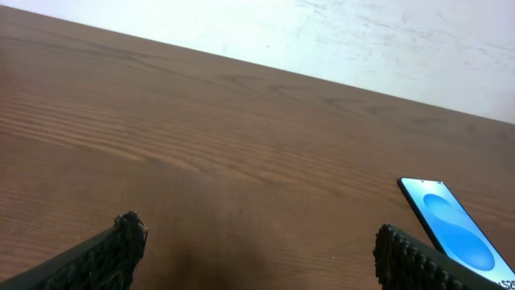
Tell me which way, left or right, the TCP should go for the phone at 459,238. Right
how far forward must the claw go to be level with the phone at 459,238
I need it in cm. Roughly 15.1 cm
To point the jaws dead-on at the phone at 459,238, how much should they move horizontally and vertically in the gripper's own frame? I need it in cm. 23.1 cm to the right / 15.6 cm down
